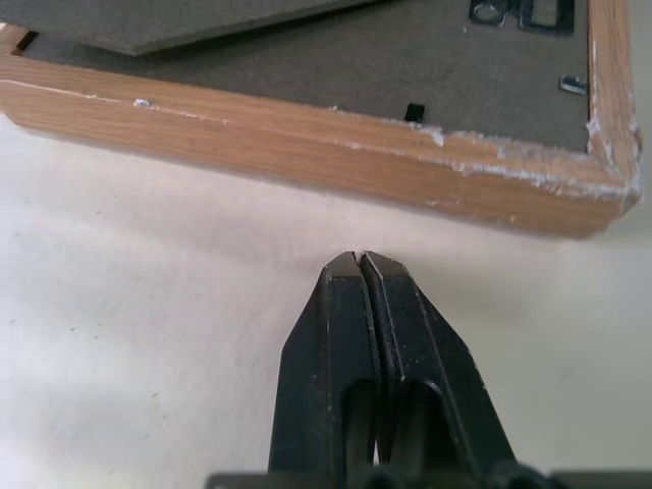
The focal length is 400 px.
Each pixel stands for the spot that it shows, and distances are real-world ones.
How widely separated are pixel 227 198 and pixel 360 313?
0.07 metres

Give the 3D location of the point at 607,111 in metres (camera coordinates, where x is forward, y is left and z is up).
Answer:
(0.086, -0.061, 0.029)

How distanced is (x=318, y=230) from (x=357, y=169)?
23 mm

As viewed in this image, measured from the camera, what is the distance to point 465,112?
9.5 centimetres

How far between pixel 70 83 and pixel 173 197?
0.128ft

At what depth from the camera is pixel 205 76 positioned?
10.4cm

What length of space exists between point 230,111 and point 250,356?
63mm

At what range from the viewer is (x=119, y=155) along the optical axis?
120 mm

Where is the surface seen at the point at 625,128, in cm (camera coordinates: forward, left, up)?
(8.5, -6.4, 2.5)

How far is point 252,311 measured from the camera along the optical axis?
0.342ft

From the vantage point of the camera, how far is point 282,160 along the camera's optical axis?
0.11 meters

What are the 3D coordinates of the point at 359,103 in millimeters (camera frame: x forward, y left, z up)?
(103, -8, 37)

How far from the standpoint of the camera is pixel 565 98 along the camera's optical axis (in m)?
0.09

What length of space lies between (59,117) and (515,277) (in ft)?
0.44

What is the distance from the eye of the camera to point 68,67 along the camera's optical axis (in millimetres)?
107

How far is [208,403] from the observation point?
3.80 inches

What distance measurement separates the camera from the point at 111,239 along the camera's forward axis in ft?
0.37
